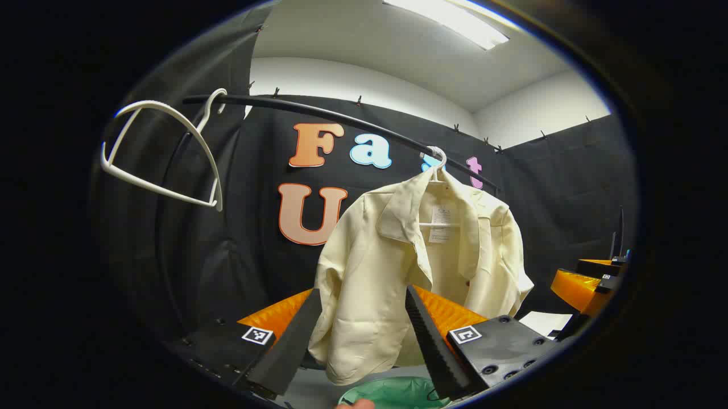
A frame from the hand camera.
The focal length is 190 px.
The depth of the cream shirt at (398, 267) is 335 mm.
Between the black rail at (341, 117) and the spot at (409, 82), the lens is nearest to the black rail at (341, 117).
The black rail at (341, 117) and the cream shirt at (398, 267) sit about 334 mm from each other.
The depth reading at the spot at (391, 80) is 1490 mm.
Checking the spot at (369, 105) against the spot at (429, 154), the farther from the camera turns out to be the spot at (369, 105).
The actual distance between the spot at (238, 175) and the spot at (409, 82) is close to 2045 mm.
